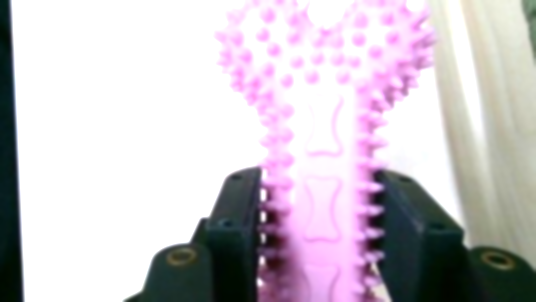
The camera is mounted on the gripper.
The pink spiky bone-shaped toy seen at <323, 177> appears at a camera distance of 7.5 centimetres.
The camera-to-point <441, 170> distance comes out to 15.7 centimetres.
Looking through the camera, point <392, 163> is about 16.0 centimetres away.
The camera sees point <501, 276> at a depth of 5.8 centimetres.
